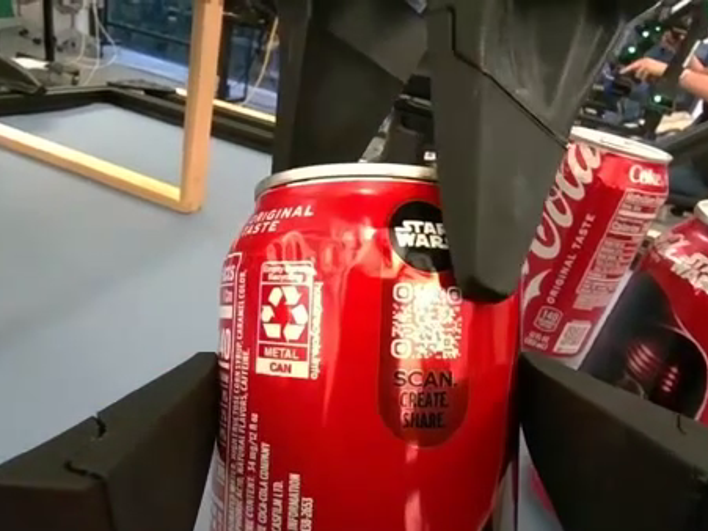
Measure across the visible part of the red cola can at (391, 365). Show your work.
Real size ≈ 5.3 cm
Endpoints: (220, 362), (513, 368)
Apparent size = √((513 − 220)² + (368 − 362)²) = 293 px
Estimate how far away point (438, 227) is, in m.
0.087
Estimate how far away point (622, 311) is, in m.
0.171
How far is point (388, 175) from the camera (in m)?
0.088
